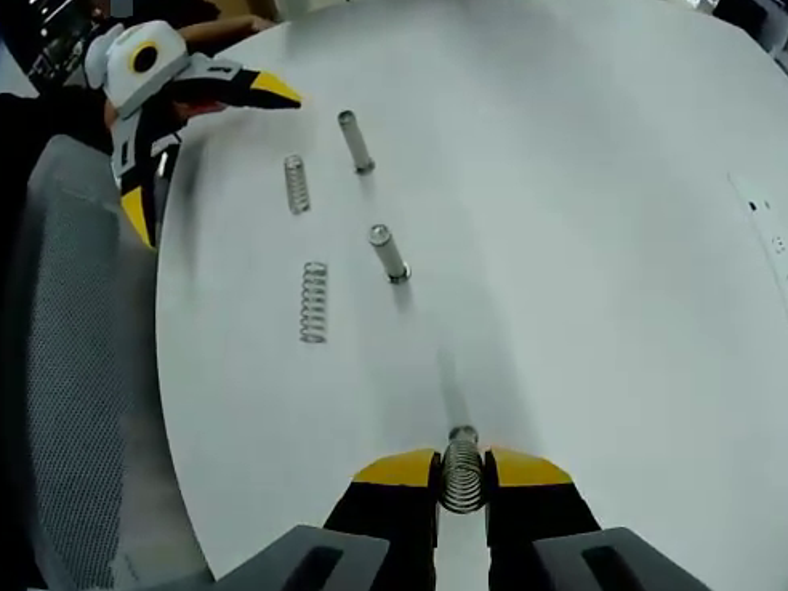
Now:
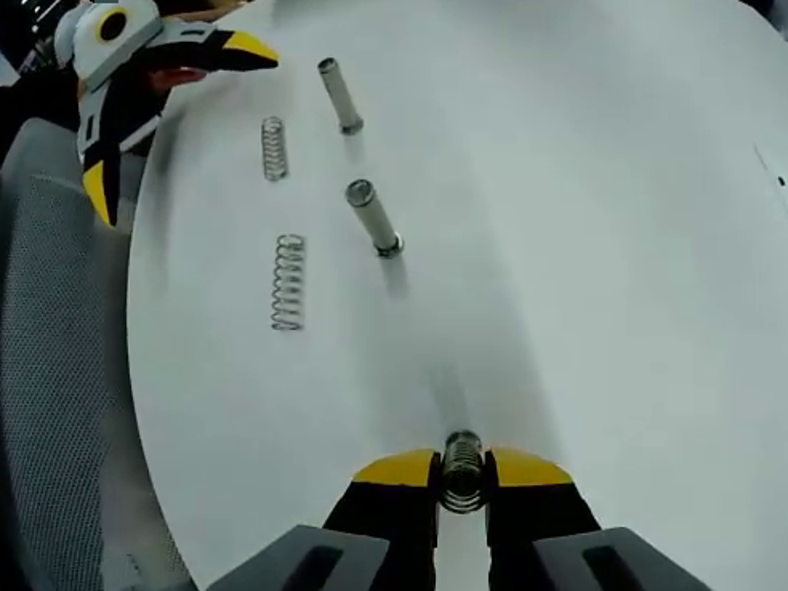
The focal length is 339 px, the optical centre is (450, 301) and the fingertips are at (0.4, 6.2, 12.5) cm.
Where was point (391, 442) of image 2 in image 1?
[398, 441]
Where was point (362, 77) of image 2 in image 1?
[371, 114]
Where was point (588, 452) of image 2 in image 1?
[577, 458]
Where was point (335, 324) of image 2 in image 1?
[351, 338]
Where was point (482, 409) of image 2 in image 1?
[480, 415]
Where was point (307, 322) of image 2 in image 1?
[328, 336]
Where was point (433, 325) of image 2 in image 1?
[435, 341]
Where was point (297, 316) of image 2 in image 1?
[321, 331]
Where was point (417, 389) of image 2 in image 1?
[421, 397]
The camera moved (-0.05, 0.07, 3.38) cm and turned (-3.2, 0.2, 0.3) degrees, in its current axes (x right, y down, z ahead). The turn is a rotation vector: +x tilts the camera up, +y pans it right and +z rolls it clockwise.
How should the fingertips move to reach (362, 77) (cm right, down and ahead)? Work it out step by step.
In image 1: (371, 114)
Lens distortion: too large to triangulate
Depth ~ 21.0 cm
Right of the camera ~ -6.7 cm
Down from the camera ~ -16.9 cm
From the fingertips = (right, down, depth) - fingertips = (-6.7, -16.9, 21.0) - (0.4, 6.2, 12.5) = (-7.1, -23.1, 8.5) cm
Between the fingers? no
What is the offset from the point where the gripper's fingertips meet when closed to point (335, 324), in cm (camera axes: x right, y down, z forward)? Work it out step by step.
In image 1: (351, 338)
Lens distortion: too large to triangulate
Depth ~ 16.8 cm
Right of the camera ~ -6.0 cm
Down from the camera ~ 1.2 cm
From the fingertips = (right, down, depth) - fingertips = (-6.0, 1.2, 16.8) - (0.4, 6.2, 12.5) = (-6.4, -5.0, 4.3) cm
Between the fingers? no
